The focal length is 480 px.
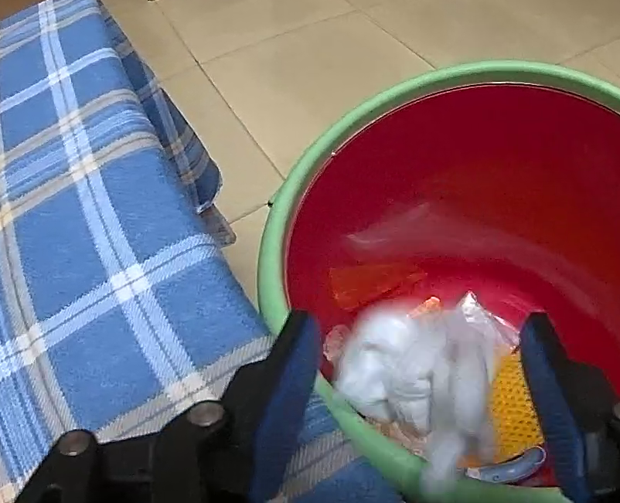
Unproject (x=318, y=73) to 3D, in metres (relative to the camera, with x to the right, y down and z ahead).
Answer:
(0.010, -0.432, 1.111)

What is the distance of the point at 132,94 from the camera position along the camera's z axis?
22.5 centimetres

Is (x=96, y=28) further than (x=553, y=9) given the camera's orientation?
No

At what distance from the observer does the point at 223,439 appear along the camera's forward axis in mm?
81

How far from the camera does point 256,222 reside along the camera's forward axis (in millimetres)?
873

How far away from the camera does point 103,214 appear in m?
0.18

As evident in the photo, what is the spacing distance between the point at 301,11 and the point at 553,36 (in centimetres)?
78.2

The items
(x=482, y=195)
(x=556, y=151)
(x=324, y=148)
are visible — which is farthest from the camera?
(x=482, y=195)

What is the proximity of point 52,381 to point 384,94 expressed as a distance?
8.55 inches

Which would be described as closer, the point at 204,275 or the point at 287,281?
the point at 204,275

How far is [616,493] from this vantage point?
5.8cm

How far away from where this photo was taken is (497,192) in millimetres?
307

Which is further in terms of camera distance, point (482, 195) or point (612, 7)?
point (612, 7)

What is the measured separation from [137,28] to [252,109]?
1.895 feet

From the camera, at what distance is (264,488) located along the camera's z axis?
0.08 meters

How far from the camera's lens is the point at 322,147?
241 millimetres

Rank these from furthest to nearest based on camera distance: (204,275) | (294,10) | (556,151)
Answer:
(294,10) → (556,151) → (204,275)

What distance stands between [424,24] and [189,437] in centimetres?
138.6

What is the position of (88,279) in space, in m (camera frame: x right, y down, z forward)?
(-0.085, 0.012, 0.167)

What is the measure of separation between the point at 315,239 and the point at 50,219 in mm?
134

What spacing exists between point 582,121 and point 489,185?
80 millimetres

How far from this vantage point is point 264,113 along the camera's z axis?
3.415 feet

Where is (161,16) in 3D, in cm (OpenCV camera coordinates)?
(-49.9, -69.5, 130.0)
